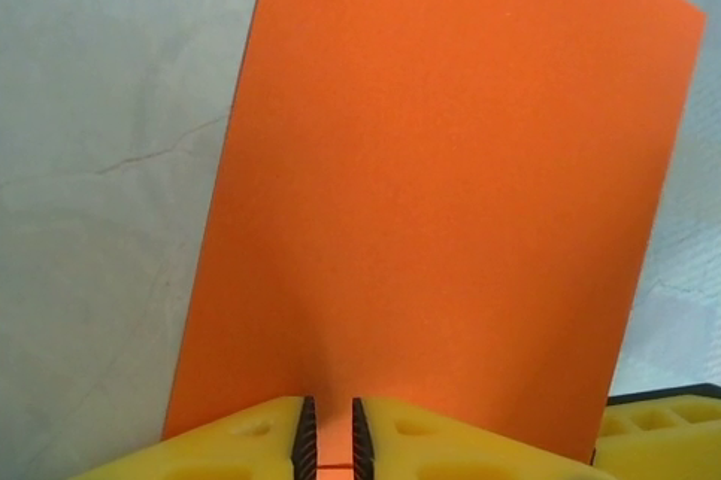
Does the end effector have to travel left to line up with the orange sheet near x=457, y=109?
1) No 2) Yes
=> 1
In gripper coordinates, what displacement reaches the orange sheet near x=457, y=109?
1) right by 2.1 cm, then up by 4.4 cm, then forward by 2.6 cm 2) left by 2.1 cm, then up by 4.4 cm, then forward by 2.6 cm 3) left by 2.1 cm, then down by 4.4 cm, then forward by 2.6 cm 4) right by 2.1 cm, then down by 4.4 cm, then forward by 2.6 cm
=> 1
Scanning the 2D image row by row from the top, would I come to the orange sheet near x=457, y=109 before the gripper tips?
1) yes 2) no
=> 1
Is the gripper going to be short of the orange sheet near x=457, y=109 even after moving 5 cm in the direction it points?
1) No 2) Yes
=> 1
